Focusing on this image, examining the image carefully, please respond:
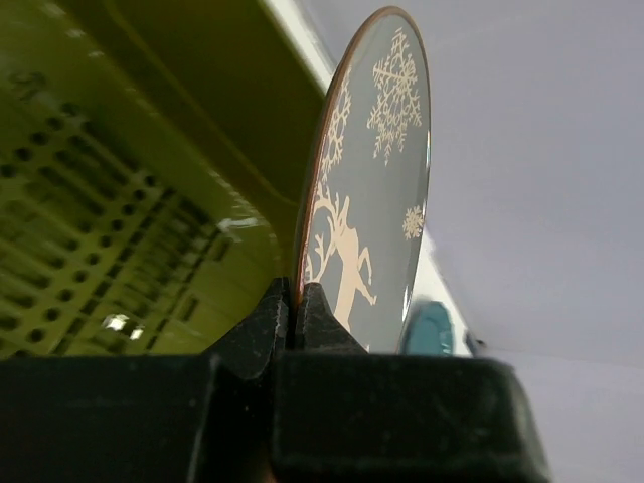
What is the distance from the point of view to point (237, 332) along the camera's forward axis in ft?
0.31

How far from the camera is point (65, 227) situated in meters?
0.28

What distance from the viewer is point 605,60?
46.4 cm

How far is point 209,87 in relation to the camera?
29.7 centimetres

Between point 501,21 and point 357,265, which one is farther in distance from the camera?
point 501,21

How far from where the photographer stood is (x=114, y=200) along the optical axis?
1.012 feet

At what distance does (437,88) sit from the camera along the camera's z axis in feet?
1.89

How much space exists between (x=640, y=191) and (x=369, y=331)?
559mm

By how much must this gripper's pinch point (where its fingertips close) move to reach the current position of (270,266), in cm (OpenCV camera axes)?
(-4.2, 0.5, 27.4)

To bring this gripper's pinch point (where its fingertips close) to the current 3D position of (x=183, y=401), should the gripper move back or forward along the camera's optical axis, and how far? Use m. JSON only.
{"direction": "back", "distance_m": 0.114}

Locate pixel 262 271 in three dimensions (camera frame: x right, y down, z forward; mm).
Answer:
(-55, 27, 416)

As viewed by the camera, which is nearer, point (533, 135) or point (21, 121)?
point (21, 121)

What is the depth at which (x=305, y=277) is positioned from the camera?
139 mm

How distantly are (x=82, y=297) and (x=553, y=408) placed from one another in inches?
39.26

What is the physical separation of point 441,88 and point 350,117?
478 mm

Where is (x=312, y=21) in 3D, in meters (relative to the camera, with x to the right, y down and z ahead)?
(-0.003, -0.314, 0.551)

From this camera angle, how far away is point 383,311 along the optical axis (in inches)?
10.59

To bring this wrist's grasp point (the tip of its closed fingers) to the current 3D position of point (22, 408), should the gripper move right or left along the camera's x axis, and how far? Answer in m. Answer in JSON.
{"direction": "left", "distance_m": 0.018}

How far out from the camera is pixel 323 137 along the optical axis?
0.13 m

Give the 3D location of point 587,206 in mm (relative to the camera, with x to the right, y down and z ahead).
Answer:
(436, -62, 625)

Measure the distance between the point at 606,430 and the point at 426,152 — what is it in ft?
2.90

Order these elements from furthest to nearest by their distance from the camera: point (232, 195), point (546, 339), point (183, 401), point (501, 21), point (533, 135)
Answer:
1. point (546, 339)
2. point (533, 135)
3. point (501, 21)
4. point (232, 195)
5. point (183, 401)

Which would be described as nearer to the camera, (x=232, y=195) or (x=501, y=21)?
(x=232, y=195)

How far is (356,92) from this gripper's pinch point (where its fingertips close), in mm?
85

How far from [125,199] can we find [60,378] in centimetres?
31.5

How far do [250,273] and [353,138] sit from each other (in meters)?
0.26

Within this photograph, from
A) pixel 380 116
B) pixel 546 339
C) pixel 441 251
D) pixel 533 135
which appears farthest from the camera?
pixel 546 339
